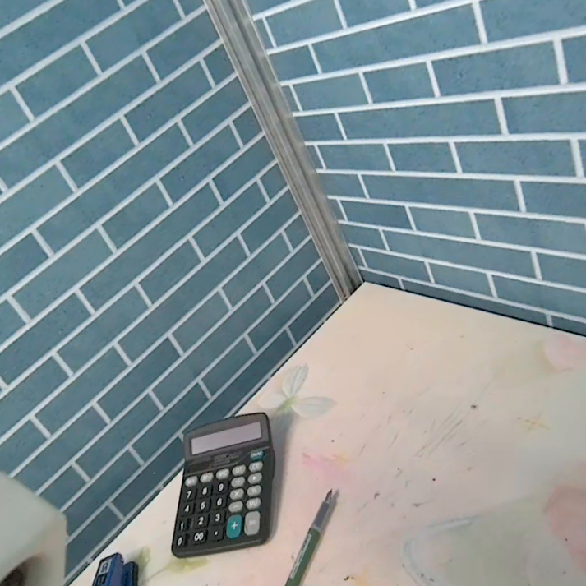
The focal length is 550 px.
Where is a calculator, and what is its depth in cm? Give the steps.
Position in the image: (227, 505)
Opposite edges: (221, 550), (228, 419)
Span in pixels = √((228 - 221)² + (550 - 419)²) = 131 px
Real span ≈ 14.5 cm
Depth = focal length × real span / span in pixels = 550 × 14.5 / 131 = 60.9 cm
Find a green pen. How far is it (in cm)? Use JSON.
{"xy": [325, 509], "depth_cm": 57.2}
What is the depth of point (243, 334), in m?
0.809
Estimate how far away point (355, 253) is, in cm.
83.6
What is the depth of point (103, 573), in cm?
59.7
